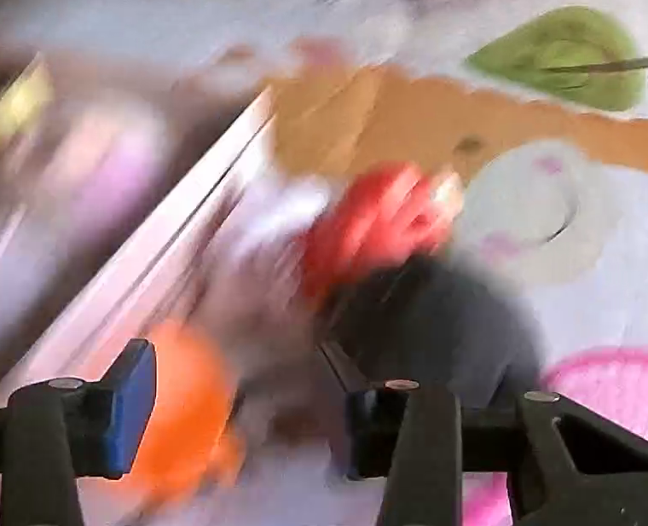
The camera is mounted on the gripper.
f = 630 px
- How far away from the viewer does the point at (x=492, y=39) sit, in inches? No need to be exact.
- 21 inches
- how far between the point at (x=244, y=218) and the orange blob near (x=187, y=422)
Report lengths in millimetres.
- 81 millimetres
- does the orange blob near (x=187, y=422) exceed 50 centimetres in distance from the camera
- no
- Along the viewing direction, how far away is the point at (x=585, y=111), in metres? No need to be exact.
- 0.44 metres
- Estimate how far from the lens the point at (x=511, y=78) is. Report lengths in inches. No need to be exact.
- 19 inches
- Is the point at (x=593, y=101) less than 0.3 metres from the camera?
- no
